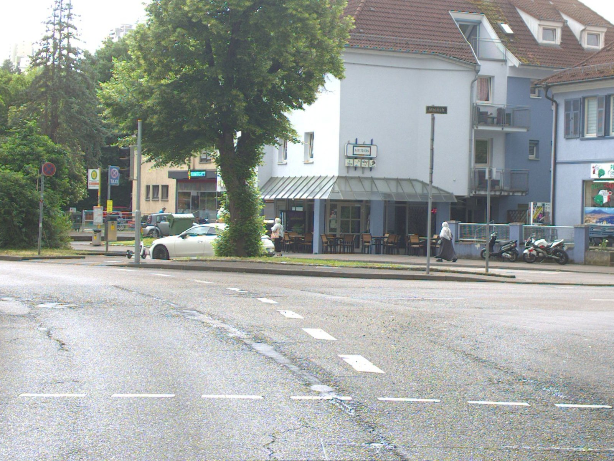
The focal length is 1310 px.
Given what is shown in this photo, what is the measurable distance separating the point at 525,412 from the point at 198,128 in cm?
2769

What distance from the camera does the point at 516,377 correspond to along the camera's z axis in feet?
41.2

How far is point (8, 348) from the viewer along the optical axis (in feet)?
45.8

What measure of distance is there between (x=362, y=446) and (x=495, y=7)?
56222mm

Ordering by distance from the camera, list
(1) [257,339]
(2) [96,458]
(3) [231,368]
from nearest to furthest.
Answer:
(2) [96,458] < (3) [231,368] < (1) [257,339]

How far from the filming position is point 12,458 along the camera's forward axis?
7.83 metres

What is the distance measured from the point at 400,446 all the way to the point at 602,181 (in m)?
45.7

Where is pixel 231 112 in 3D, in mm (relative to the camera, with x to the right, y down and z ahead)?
(-2173, -3385, 38108)

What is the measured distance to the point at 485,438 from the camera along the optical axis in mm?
8945

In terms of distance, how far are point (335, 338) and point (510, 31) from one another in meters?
47.6

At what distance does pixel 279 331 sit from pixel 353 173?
40.3m

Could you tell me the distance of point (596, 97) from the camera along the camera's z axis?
53.0 metres

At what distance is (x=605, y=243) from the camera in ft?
170

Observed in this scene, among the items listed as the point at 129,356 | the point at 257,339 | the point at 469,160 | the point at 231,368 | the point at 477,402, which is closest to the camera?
the point at 477,402

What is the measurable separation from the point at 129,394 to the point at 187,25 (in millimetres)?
25943

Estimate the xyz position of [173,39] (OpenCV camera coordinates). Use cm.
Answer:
(-357, -505, 3512)

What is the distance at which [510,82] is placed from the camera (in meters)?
60.2

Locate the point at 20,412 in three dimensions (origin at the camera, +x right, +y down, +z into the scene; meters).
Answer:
(-2.10, 1.32, 9.69)

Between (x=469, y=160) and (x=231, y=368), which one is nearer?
(x=231, y=368)

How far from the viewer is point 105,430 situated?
895 cm

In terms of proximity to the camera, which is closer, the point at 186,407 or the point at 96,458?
the point at 96,458

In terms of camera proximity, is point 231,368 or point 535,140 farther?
point 535,140

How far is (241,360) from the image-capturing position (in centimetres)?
1310
